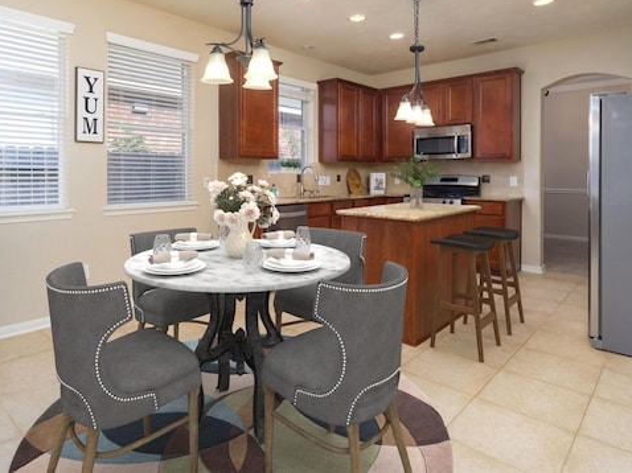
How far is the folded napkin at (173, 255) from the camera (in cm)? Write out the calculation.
Opposite edges: (148, 258), (198, 254)
Real size ≈ 22.8 cm
Size in pixels = √((198 − 148)² + (258 − 254)²) = 50 px
Focal length ≈ 430 px
Depth = focal length × real size ÷ size in pixels = 430 × 22.8 ÷ 50 = 196.1 cm
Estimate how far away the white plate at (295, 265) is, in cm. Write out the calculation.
Opposite edges: (261, 264), (321, 266)
Real size ≈ 26.5 cm
Size in pixels = √((321 − 261)² + (266 − 264)²) = 60 px
Depth = focal length × real size ÷ size in pixels = 430 × 26.5 ÷ 60 = 189.9 cm
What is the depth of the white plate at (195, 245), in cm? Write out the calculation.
Opposite edges: (172, 247), (220, 245)
Real size ≈ 27.4 cm
Size in pixels = √((220 − 172)² + (247 − 245)²) = 48 px
Depth = focal length × real size ÷ size in pixels = 430 × 27.4 ÷ 48 = 245.5 cm
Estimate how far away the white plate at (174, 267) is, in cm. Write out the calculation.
Opposite edges: (142, 269), (206, 266)
Real size ≈ 28.1 cm
Size in pixels = √((206 − 142)² + (269 − 266)²) = 64 px
Depth = focal length × real size ÷ size in pixels = 430 × 28.1 ÷ 64 = 188.8 cm
